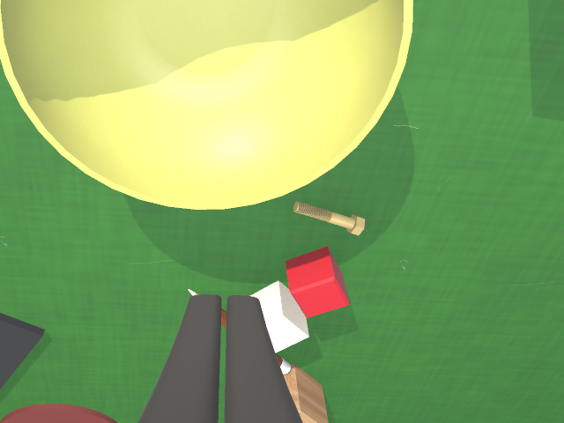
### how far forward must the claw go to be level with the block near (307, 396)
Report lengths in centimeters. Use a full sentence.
To be level with the block near (307, 396), the gripper must still advance 12.5 cm.

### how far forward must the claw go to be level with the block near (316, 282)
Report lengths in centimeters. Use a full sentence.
To be level with the block near (316, 282), the gripper must still advance 12.2 cm.

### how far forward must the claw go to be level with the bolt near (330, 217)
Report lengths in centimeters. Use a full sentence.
To be level with the bolt near (330, 217), the gripper must still advance 13.9 cm.

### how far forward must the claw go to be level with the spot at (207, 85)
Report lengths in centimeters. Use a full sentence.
To be level with the spot at (207, 85), the gripper must still advance 14.1 cm.

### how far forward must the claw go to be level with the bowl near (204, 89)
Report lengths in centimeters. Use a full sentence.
To be level with the bowl near (204, 89), the gripper must still advance 14.0 cm.

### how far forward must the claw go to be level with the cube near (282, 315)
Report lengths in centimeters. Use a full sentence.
To be level with the cube near (282, 315), the gripper must still advance 11.9 cm.

